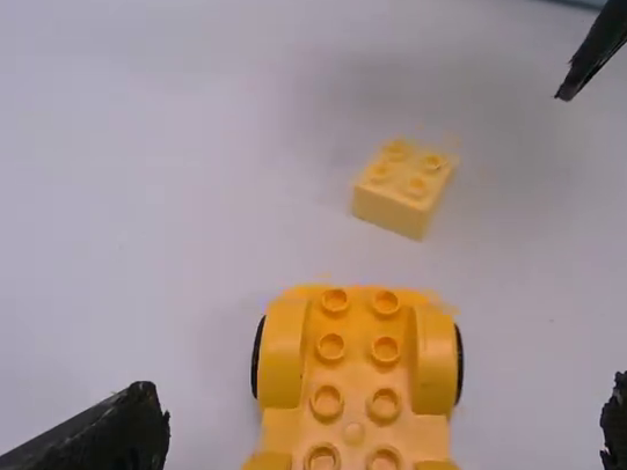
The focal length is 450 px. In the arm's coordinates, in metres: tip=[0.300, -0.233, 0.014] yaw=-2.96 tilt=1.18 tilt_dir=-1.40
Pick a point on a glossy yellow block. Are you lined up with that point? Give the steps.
Glossy yellow block: at (359, 380)
Spot straight below the gripper: (378, 454)
Offset right in the picture ≈ -0.005 m
Offset up in the picture ≈ 0.020 m
Picture right, in the arm's axes = (cos(yaw), sin(yaw)) = (cos(-2.96), sin(-2.96)) = (-0.984, -0.181)
Picture up, in the arm's axes = (-sin(yaw), cos(yaw)) = (0.181, -0.984)
Move = offset right · picture right + offset up · picture up = -0.005 · (-0.984, -0.181) + 0.020 · (0.181, -0.984) = (0.009, -0.019) m
Goal = tip + move = (0.300, -0.233) + (0.009, -0.019) = (0.309, -0.252) m
Length of the move = √(0.009² + (-0.019)²) = 0.021 m
Lined up (within 0.02 m)? 0.021 ≥ 0.02, so no
